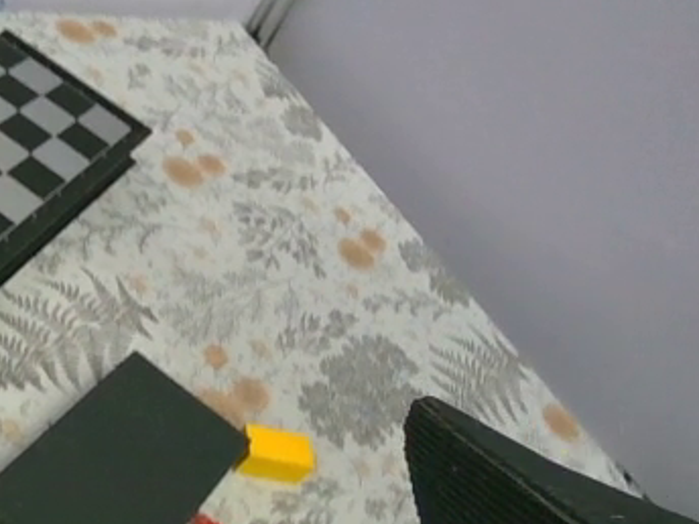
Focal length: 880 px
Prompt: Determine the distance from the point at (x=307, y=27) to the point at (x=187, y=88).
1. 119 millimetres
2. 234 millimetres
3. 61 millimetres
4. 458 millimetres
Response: 2.

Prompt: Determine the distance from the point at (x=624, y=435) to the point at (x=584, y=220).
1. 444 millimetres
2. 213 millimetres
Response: 2.

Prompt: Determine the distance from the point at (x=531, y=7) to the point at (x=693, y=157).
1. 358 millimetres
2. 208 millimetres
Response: 2.

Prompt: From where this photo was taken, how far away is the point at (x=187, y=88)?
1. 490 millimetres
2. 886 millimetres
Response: 2.

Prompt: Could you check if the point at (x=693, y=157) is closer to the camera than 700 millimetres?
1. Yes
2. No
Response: 2.

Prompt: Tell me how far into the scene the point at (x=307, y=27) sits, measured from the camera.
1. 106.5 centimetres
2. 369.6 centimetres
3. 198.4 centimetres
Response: 1.

